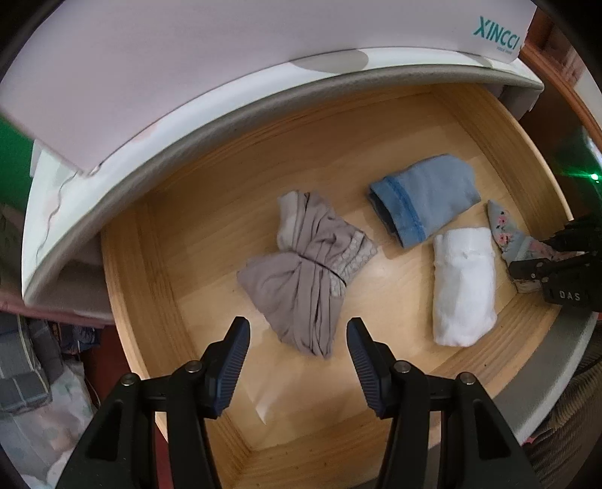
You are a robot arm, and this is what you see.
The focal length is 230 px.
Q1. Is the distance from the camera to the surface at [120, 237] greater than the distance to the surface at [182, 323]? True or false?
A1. False

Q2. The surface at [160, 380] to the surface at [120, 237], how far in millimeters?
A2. 131 millimetres

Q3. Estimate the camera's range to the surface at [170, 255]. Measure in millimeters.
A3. 197 millimetres

